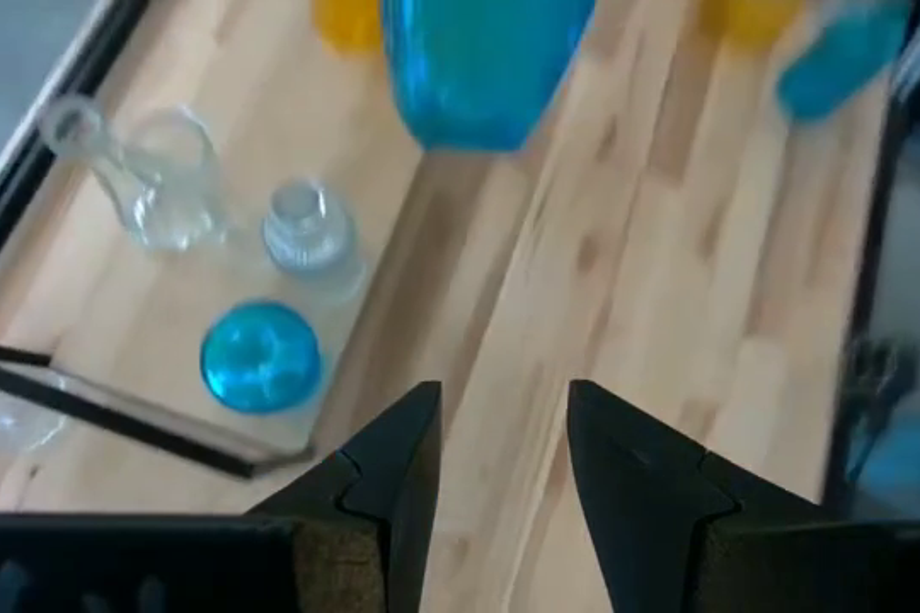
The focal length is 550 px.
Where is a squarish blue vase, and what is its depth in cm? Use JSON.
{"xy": [479, 51], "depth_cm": 17.0}
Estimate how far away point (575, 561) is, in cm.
44.2
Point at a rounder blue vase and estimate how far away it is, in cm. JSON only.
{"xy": [259, 346], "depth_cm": 32.4}
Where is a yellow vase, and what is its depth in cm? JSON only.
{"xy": [362, 36], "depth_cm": 46.2}
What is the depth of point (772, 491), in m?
0.064
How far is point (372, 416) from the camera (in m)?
0.454
